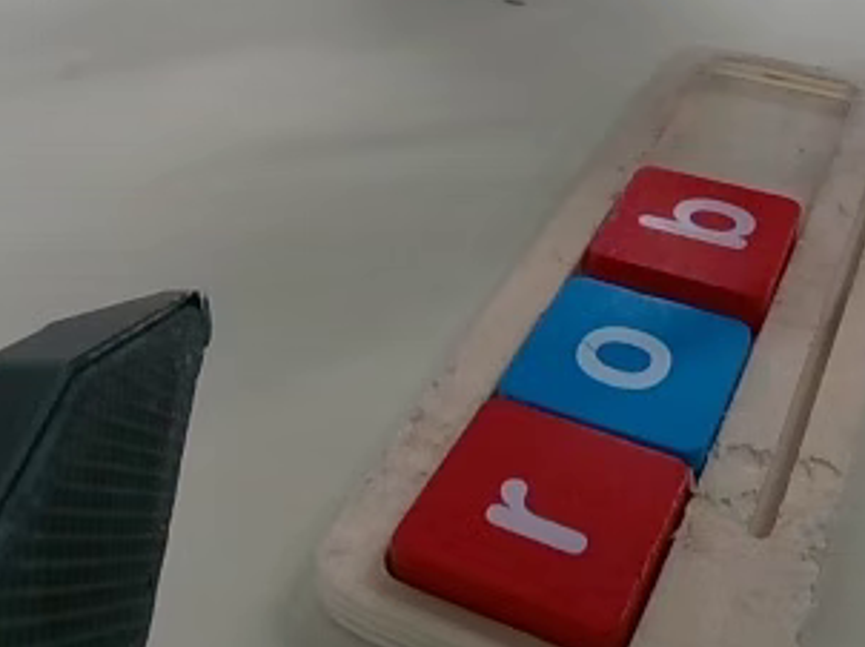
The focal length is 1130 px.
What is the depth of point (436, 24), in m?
0.273
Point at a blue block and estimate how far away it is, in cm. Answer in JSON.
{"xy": [637, 365], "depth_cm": 16.1}
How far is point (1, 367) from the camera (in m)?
0.074
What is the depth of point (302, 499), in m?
0.157
